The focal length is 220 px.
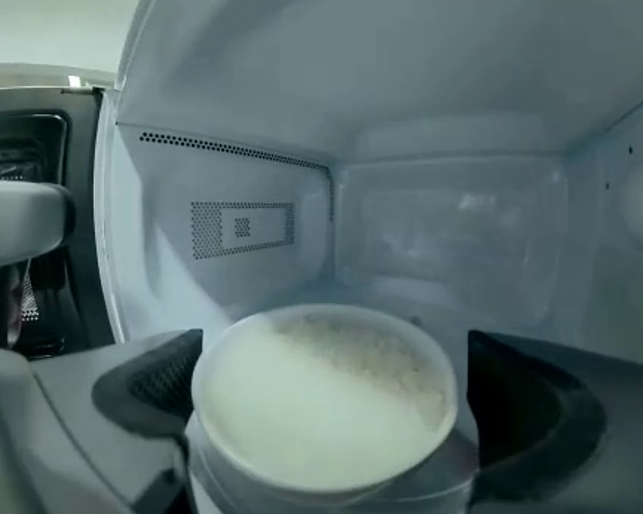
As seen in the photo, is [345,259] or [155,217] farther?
[345,259]

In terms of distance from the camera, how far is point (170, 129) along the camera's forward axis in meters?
0.136

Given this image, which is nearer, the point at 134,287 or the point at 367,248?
the point at 134,287

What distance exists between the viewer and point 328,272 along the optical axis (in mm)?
319

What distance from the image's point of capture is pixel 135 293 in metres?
0.141

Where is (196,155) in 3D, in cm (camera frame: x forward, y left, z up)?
(16.0, 10.4, 8.2)

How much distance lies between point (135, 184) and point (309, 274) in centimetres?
22.4

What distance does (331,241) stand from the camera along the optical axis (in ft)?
1.014

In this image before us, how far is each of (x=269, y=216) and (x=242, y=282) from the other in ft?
0.265

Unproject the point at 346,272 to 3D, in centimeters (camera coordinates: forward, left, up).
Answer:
(31.3, -3.5, -2.2)

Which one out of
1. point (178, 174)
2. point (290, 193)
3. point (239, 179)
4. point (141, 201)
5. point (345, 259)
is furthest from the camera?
point (345, 259)

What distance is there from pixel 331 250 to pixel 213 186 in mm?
178

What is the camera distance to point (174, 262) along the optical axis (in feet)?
0.570

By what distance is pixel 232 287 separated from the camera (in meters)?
0.225

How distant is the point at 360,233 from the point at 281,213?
0.106m

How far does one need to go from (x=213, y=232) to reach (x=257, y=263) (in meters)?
0.064

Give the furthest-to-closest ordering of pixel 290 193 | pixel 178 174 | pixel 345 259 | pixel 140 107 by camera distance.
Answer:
1. pixel 345 259
2. pixel 290 193
3. pixel 178 174
4. pixel 140 107

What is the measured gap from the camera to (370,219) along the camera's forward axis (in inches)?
11.08

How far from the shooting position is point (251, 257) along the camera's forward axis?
24.3 cm

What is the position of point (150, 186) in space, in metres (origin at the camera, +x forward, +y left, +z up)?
(0.137, 0.126, 0.049)

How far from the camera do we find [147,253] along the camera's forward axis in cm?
14.6

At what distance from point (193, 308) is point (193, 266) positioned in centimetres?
3.7
